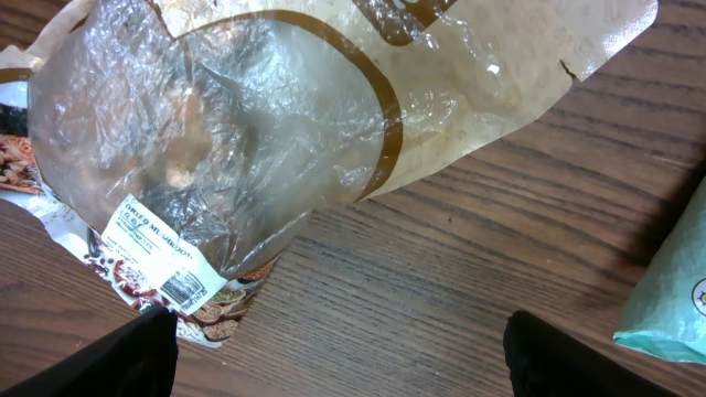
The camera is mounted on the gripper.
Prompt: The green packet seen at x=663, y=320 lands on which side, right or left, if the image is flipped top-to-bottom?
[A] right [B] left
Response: [A]

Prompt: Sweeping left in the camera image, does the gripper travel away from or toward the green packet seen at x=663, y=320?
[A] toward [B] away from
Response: [B]

